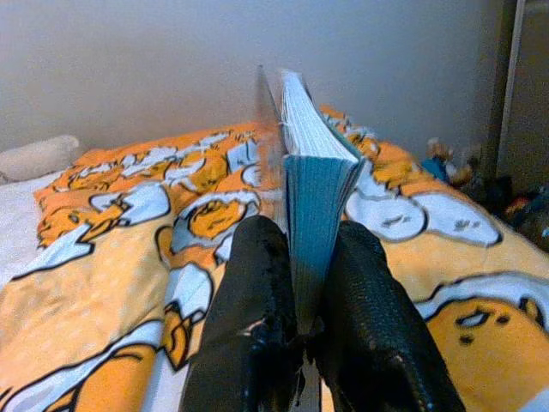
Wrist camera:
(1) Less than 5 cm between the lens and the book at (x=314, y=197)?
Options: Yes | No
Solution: No
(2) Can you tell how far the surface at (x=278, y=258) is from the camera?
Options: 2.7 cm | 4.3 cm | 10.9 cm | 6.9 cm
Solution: 6.9 cm
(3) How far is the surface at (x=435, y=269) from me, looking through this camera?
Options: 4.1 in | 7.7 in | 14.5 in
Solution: 14.5 in
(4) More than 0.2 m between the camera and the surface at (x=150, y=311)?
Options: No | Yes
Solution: Yes
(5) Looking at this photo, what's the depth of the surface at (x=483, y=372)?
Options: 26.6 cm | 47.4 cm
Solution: 26.6 cm
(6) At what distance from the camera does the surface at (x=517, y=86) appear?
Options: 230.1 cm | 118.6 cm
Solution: 118.6 cm
